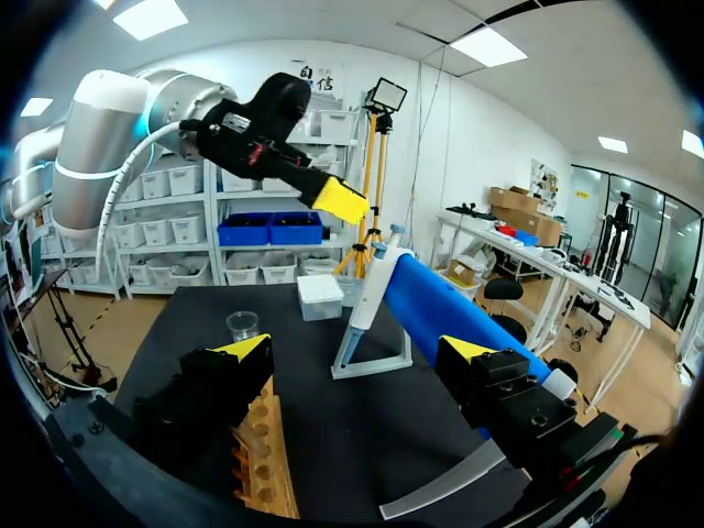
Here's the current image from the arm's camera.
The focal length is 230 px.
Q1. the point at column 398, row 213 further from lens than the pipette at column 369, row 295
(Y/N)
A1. Y.

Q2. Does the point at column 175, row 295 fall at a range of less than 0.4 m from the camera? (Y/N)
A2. N.

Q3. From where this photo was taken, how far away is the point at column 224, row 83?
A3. Approximately 1.54 m.

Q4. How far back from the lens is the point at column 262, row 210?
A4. Approximately 2.16 m.

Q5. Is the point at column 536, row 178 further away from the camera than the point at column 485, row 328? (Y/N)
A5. Y.

